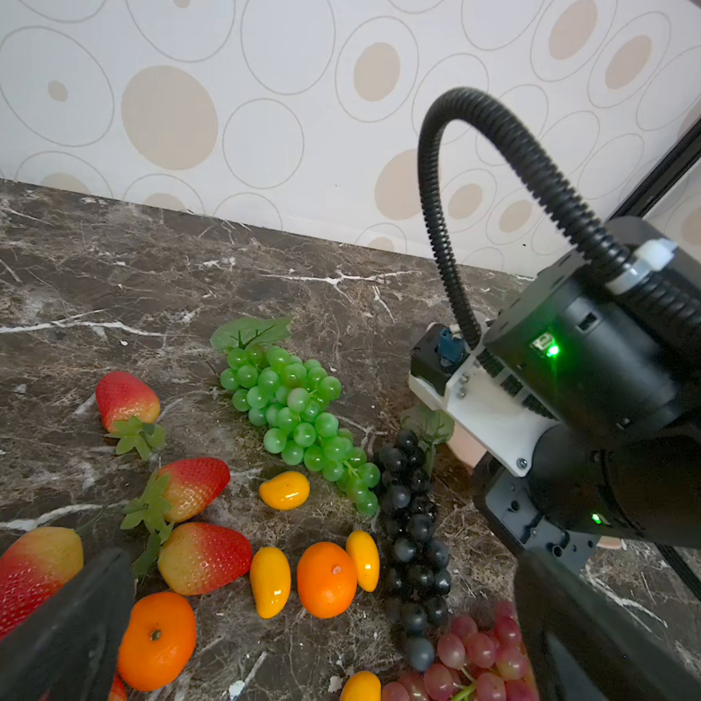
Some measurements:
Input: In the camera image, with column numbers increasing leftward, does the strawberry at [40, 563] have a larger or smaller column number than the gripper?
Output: Larger
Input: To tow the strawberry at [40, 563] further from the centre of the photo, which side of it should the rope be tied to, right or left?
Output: Left
